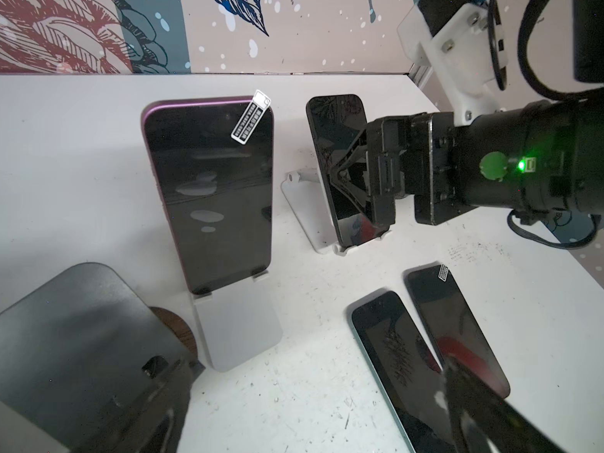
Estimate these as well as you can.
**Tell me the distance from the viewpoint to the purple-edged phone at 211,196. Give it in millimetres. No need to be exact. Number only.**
172

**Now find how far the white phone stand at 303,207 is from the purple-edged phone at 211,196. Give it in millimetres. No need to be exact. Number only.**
183

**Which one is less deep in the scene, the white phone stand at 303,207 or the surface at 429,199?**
surface at 429,199

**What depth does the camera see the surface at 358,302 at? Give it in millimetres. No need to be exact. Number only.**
298

